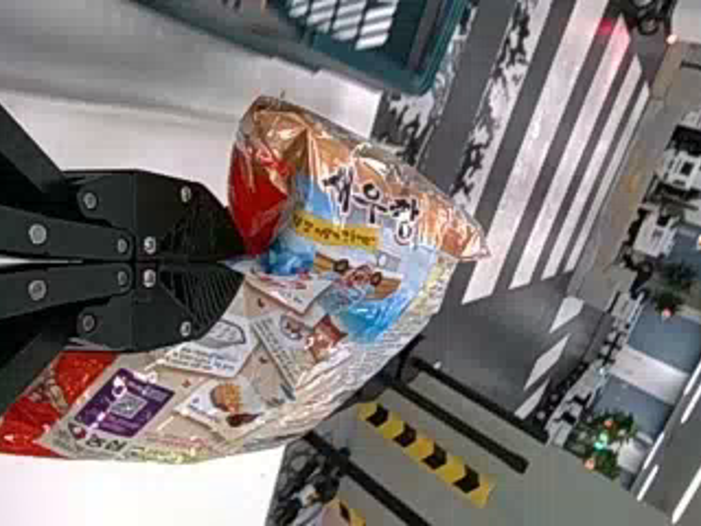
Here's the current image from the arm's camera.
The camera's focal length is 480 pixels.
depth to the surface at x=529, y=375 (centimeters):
639
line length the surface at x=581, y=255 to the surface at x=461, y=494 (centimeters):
444
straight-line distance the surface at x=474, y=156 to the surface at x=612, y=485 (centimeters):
198
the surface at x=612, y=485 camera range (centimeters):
253
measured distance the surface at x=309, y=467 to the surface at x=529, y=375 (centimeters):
483
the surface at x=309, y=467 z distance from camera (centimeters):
240
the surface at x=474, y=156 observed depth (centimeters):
244
